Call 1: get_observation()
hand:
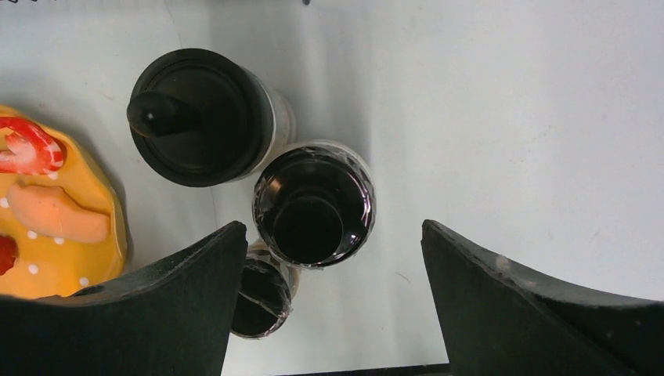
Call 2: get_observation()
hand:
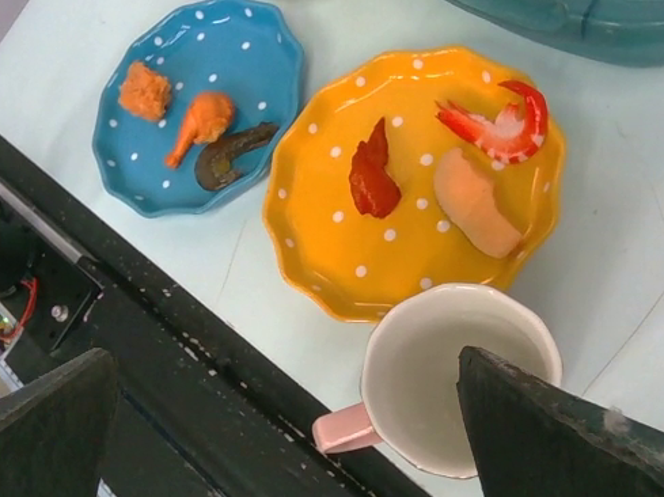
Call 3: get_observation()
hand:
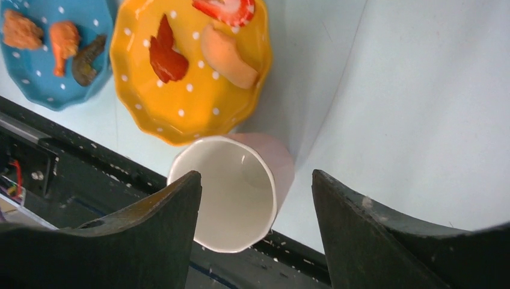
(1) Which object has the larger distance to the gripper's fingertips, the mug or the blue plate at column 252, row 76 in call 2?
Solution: The blue plate.
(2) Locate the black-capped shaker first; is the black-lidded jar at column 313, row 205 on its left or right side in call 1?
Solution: Right.
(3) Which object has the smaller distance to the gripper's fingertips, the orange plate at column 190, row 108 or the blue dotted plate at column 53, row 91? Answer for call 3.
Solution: The orange plate.
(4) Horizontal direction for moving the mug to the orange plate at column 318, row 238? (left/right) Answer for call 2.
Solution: Left.
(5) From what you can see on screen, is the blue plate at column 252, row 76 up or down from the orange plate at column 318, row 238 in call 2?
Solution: Up.
